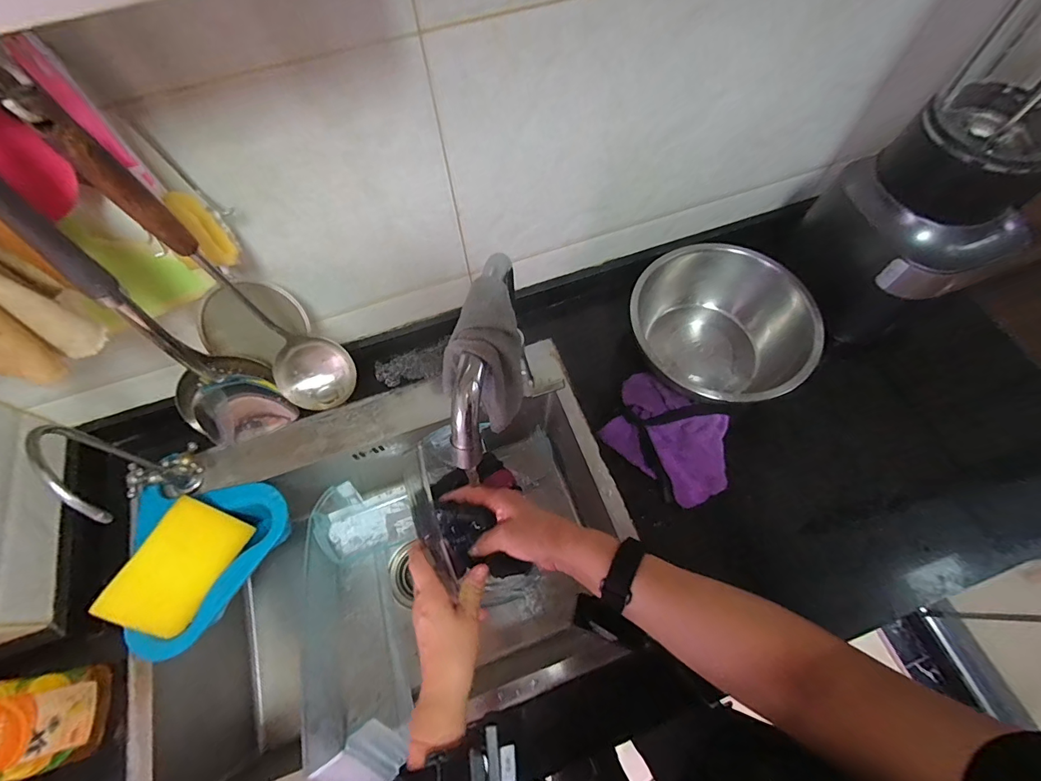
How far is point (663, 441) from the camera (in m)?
0.60
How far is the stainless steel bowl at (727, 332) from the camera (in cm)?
65.6
